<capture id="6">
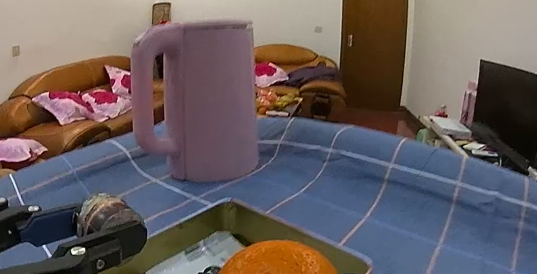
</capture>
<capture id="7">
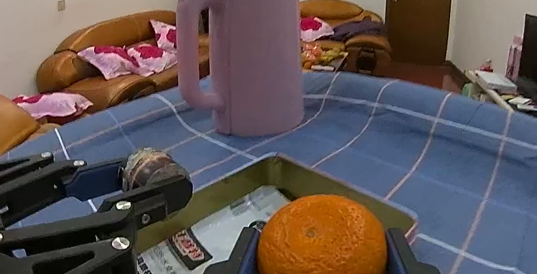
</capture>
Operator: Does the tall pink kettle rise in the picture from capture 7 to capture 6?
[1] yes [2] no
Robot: 2
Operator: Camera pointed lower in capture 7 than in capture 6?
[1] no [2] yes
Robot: 2
